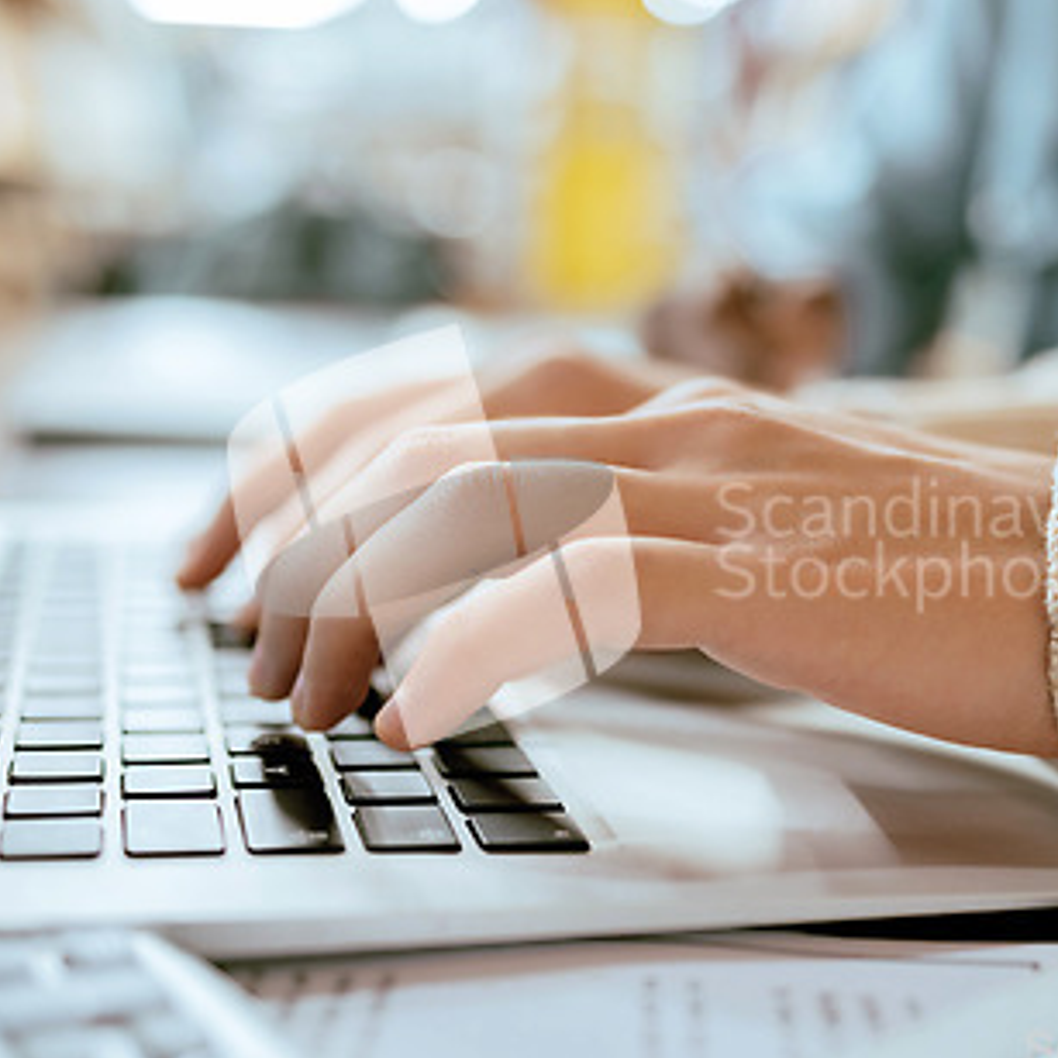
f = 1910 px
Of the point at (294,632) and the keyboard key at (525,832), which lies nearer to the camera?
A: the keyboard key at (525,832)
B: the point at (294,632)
A

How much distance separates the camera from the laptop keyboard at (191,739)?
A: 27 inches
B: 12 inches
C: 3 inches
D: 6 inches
B

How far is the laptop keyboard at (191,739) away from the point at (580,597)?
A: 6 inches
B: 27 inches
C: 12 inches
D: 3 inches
D

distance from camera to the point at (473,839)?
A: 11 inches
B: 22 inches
A

